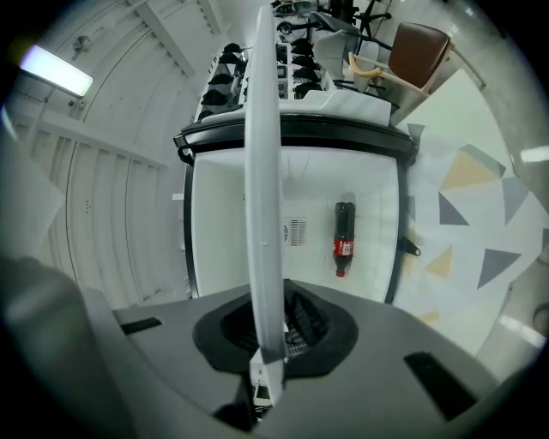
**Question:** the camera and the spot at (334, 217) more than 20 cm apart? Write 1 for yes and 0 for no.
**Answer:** 1

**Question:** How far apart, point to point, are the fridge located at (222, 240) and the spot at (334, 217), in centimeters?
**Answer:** ~35.0 cm

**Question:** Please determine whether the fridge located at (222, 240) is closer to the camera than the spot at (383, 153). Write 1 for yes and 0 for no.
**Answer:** 0

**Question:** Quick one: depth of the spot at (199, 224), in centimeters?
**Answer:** ~24.8 cm

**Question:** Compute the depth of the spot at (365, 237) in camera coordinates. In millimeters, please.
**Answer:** ~308 mm

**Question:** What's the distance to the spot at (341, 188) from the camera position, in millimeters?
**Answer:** ~371 mm

